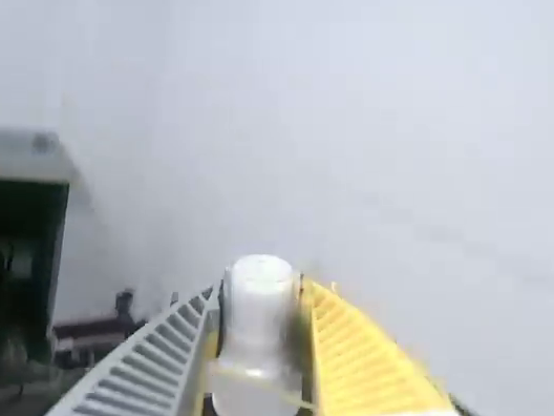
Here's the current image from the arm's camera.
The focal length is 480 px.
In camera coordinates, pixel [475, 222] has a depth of seventy-five centimetres.
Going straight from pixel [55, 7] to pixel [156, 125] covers fifty-two centimetres.
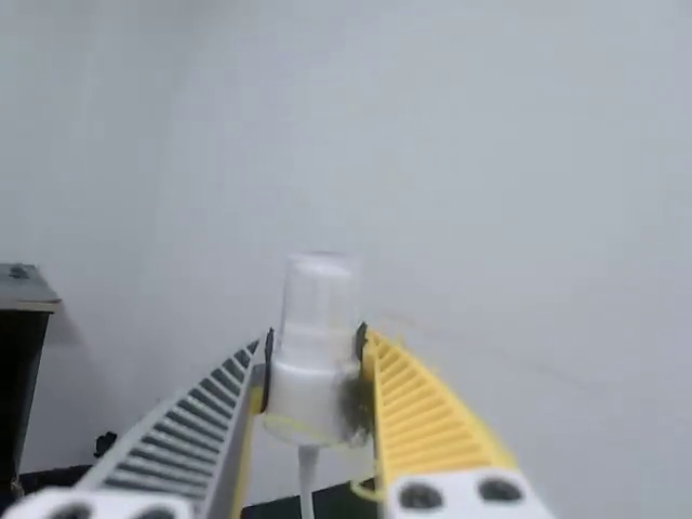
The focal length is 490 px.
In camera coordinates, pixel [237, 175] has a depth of ninety centimetres.
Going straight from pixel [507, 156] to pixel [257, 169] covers forty-five centimetres.
